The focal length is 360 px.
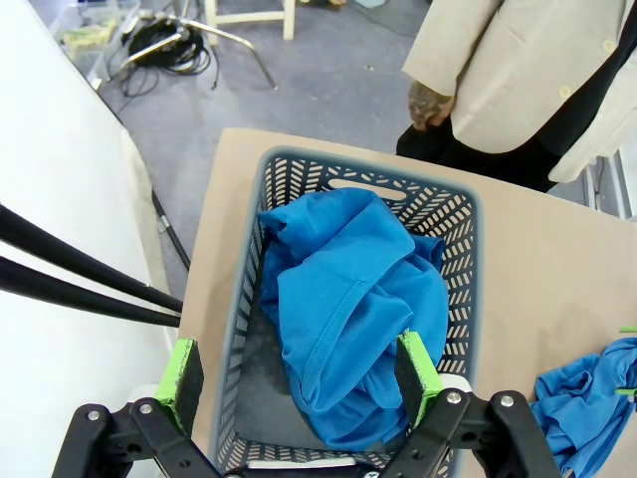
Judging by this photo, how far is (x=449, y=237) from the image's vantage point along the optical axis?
0.381 metres

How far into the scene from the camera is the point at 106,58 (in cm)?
133.0

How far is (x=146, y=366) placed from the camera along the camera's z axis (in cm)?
91.3

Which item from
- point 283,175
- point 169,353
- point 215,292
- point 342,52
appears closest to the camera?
point 283,175

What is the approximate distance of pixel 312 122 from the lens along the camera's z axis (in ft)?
4.779

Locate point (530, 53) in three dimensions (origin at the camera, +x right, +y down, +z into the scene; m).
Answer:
(0.327, -0.289, 0.419)

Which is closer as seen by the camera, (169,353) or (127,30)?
(169,353)

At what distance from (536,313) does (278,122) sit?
4.113 ft

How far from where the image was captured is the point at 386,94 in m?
1.546

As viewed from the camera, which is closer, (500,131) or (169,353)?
(500,131)

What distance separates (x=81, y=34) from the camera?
4.311ft

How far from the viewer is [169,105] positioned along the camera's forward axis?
4.612ft

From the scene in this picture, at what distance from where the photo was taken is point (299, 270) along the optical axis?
11.48 inches

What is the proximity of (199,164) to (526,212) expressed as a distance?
1.193 meters

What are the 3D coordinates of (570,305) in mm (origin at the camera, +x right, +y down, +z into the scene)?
(405, 93, 460)

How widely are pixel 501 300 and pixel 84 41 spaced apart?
76.27 inches

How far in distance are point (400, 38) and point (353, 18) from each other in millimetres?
272

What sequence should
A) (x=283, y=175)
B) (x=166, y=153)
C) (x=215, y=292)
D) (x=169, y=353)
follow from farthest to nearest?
(x=166, y=153)
(x=169, y=353)
(x=215, y=292)
(x=283, y=175)

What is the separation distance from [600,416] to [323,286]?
457 mm

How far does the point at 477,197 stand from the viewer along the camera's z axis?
33.2 centimetres

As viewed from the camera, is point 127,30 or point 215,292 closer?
point 215,292

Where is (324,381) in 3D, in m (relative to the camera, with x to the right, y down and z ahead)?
(0.010, 0.107, 0.270)

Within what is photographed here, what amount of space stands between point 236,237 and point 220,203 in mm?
48
